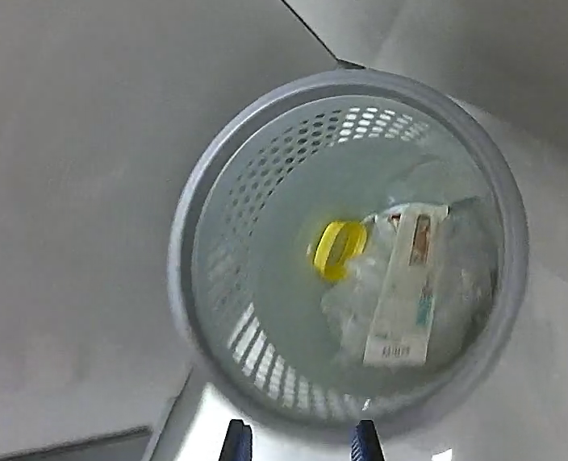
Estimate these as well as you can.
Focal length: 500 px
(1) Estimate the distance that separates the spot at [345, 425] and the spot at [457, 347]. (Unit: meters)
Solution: Approx. 0.131 meters
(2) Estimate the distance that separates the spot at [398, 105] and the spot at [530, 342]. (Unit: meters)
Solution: Approx. 0.297 meters
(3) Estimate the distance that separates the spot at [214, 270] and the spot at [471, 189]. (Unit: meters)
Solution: Approx. 0.243 meters
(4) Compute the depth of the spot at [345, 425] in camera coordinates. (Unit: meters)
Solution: Approx. 0.358 meters
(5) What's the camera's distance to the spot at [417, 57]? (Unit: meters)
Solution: Approx. 0.447 meters
